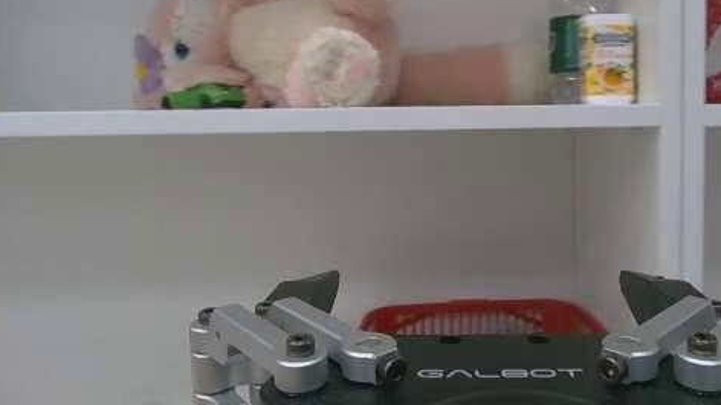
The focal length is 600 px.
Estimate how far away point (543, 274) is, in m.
0.73
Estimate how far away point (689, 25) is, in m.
0.48
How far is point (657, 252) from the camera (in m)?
0.50
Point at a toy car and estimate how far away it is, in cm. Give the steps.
Position in the image: (205, 97)
Endpoints: (165, 95), (245, 95)
Apparent size = 245 - 165 = 80 px
Physical size ≈ 7.3 cm
Depth = focal length * physical size / apparent size = 600 * 7.3 / 80 = 54.8 cm
